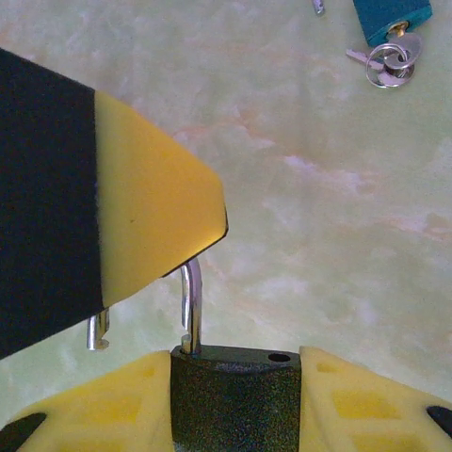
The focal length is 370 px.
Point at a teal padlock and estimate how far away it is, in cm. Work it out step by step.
Position in the image: (379, 16)
Endpoints: (361, 23), (423, 23)
Size in the image = 423 − 361 = 62 px
Actual size ≈ 2.4 cm
Distance = focal length × actual size / size in the image = 370 × 2.4 / 62 = 14.3 cm
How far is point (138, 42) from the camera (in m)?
0.217
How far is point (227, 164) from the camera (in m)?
0.180
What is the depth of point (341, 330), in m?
0.146
